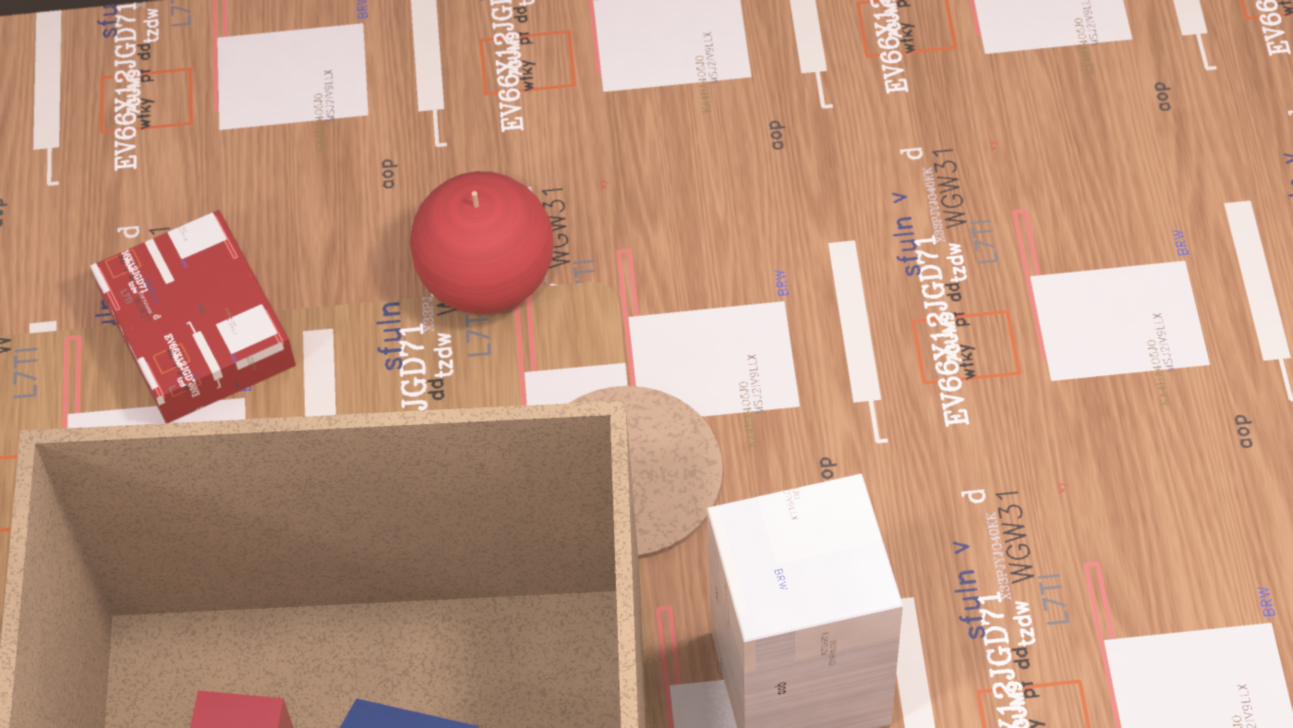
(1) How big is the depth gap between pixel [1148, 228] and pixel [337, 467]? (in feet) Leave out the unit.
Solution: 0.7
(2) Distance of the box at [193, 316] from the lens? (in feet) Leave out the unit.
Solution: 4.6
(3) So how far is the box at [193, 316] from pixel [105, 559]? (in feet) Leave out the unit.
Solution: 0.5
